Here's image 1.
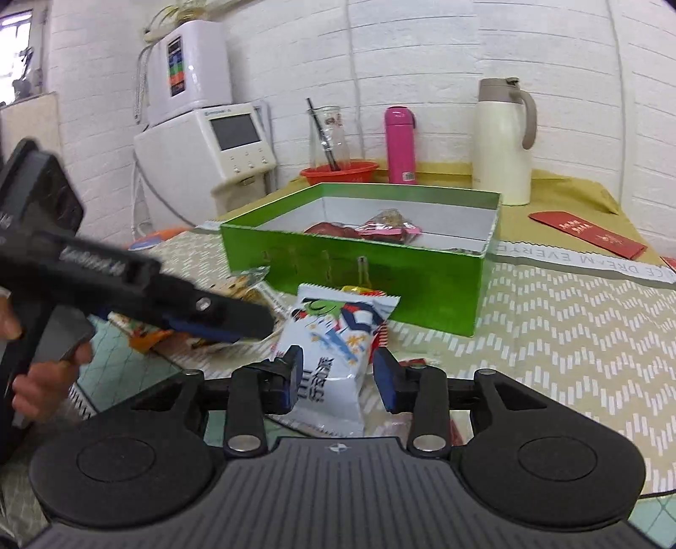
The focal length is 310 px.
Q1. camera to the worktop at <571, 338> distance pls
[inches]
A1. 7.8

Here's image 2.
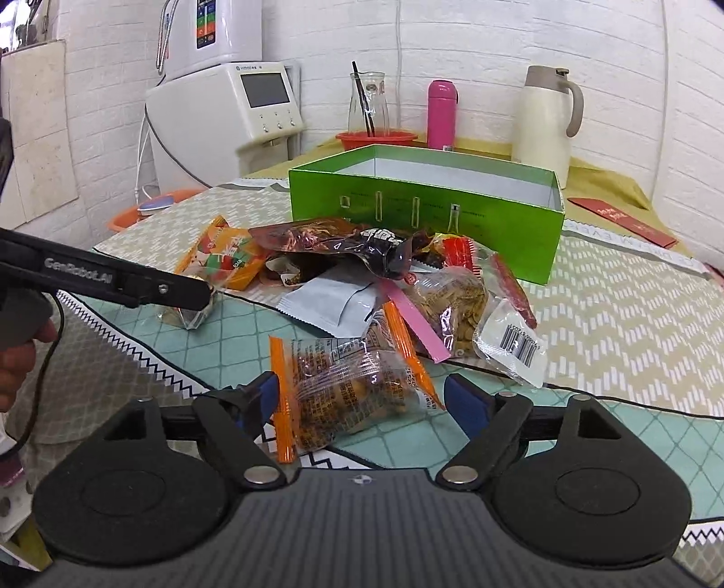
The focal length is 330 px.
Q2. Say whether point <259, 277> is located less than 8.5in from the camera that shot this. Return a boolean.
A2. False

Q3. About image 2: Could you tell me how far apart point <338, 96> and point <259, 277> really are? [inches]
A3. 28.5

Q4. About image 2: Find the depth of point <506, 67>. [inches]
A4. 23.1

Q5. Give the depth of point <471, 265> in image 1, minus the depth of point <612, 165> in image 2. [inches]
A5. -15.1

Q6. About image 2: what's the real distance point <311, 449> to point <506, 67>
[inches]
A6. 32.0

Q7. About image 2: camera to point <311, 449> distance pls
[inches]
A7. 5.4

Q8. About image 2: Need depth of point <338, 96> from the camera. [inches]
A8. 31.0

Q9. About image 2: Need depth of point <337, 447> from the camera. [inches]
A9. 5.7

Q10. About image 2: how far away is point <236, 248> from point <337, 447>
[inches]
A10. 7.9

